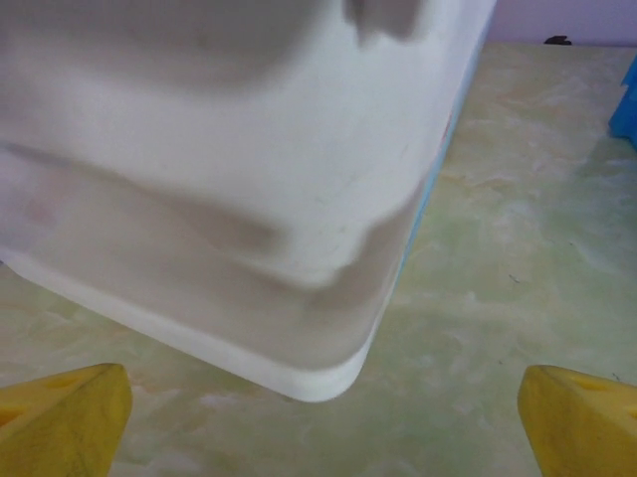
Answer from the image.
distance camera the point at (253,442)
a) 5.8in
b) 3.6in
a) 5.8in
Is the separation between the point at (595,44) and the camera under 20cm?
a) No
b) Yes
a) No
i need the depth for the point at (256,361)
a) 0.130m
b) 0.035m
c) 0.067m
a) 0.130m
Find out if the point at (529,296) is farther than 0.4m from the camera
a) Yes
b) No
b) No
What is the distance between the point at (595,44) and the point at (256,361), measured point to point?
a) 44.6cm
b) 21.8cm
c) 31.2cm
a) 44.6cm
